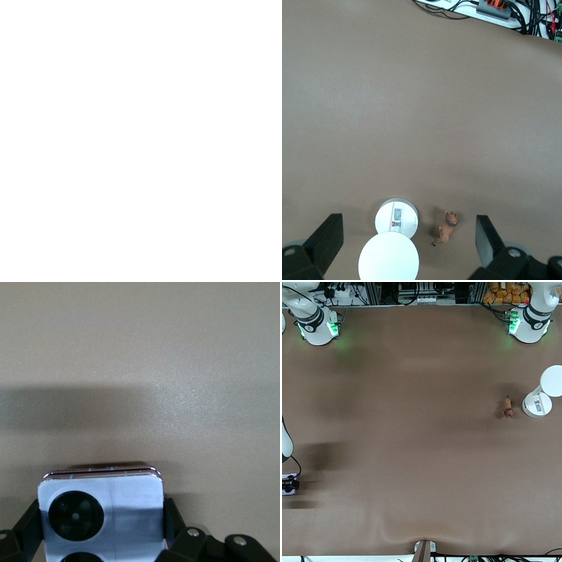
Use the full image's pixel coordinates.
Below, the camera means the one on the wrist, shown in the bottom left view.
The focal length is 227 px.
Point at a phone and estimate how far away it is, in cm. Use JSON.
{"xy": [100, 512], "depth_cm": 12.8}
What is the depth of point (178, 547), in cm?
9.4
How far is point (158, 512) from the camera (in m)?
0.131
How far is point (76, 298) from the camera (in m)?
0.146
